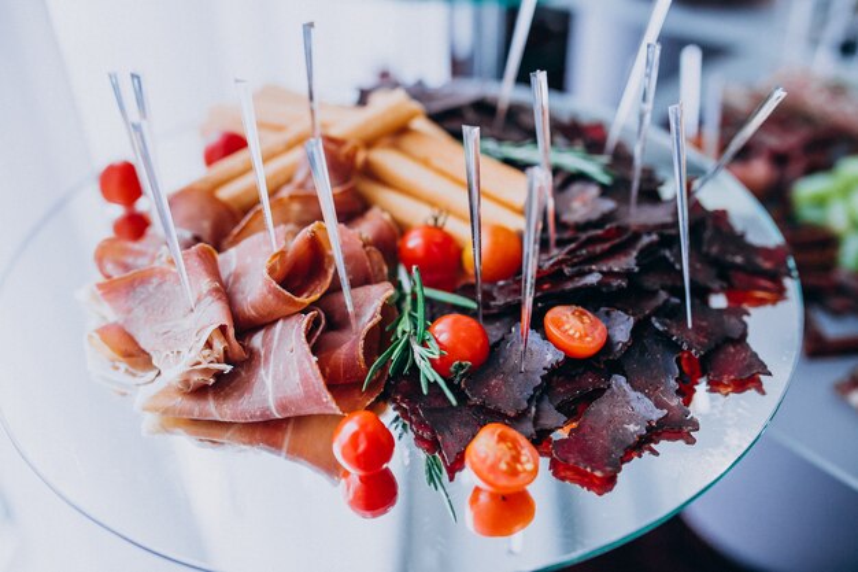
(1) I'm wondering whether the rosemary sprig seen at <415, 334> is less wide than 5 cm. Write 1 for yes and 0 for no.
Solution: 1
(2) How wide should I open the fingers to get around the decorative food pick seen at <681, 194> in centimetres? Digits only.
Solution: 0.4
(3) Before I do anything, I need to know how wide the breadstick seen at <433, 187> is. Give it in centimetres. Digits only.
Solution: 1.5
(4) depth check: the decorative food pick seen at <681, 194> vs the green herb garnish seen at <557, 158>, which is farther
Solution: green herb garnish
